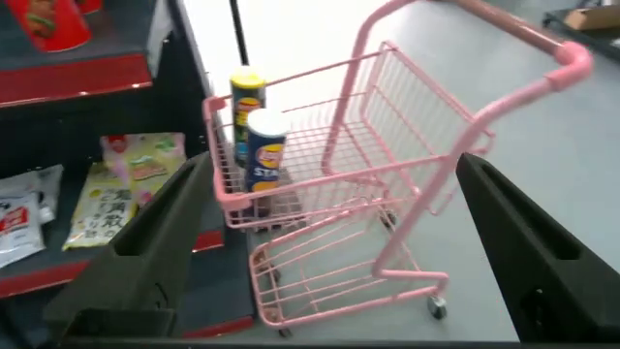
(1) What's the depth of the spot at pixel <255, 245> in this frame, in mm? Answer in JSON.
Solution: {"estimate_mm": 1207}
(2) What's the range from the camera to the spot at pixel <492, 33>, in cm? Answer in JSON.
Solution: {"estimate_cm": 257.2}
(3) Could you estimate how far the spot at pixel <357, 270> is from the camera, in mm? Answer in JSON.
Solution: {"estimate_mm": 1148}
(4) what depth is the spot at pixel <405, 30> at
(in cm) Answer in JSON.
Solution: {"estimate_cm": 266.1}
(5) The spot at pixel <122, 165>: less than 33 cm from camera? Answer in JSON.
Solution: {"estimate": false}
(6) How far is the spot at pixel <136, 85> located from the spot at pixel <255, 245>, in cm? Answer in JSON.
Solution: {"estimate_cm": 87.8}
